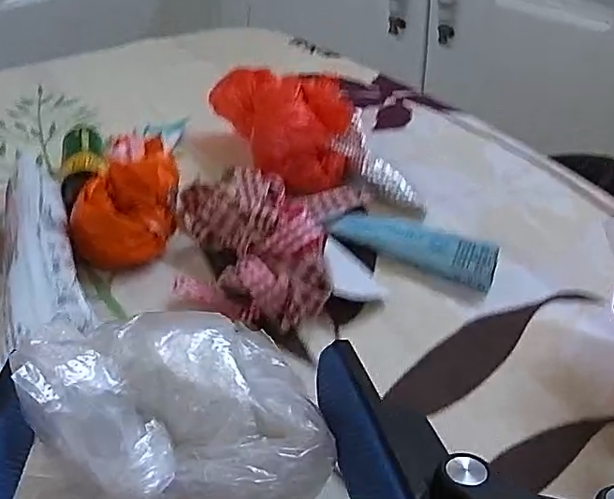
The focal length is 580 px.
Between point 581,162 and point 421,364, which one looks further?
point 581,162

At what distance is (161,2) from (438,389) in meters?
0.83

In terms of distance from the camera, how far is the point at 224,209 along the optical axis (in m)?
0.23

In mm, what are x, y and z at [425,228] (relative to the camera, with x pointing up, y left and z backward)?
(8, -50, -237)

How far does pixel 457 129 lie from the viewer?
35.3 cm

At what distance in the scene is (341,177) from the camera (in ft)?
0.92

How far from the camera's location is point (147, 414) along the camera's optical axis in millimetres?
99

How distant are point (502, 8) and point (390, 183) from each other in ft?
1.66

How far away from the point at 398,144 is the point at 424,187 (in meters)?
0.05

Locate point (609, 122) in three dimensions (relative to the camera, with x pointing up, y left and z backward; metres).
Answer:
(0.145, -0.381, -0.626)

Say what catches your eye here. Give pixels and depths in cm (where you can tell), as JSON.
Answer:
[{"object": "blue tube", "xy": [427, 243], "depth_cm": 23.2}, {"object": "red checked ribbon", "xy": [254, 243], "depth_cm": 20.7}, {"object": "crumpled clear plastic bag", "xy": [181, 431]}]

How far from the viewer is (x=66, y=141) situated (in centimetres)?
27.8

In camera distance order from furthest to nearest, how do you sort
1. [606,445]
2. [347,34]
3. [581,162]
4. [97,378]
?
[347,34] → [581,162] → [606,445] → [97,378]

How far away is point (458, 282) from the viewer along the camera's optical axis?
23.0 centimetres

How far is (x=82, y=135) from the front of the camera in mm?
277

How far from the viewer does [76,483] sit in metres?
0.09

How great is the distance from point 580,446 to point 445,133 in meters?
0.23

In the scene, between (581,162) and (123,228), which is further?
(581,162)
